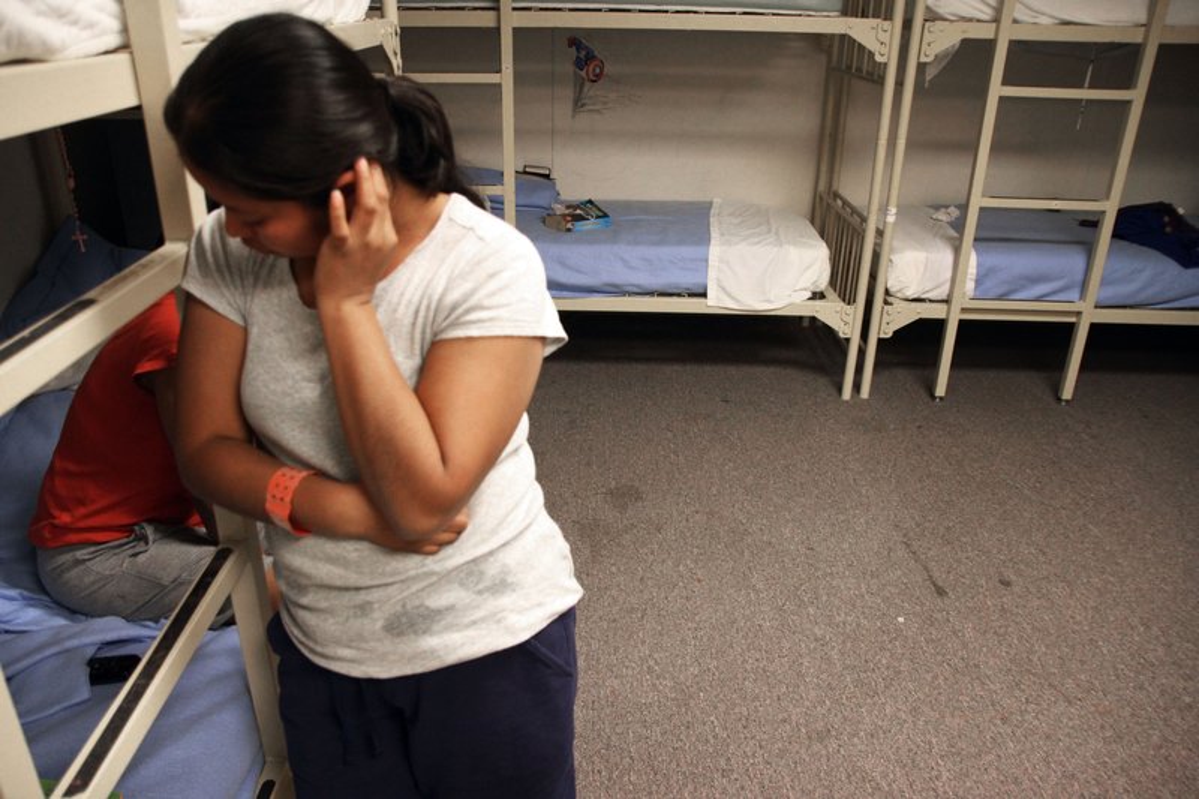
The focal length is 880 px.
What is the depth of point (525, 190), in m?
3.479
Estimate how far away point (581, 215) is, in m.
3.252
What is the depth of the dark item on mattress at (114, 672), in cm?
127.8
